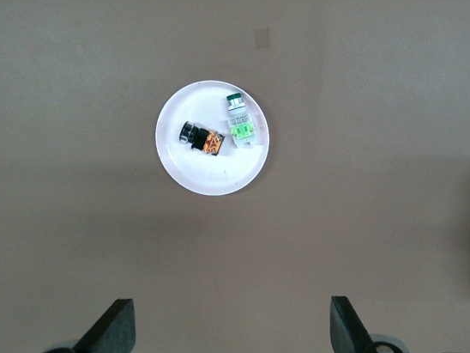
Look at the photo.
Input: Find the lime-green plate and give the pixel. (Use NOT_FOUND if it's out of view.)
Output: NOT_FOUND
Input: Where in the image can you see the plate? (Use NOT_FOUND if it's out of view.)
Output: 210,175
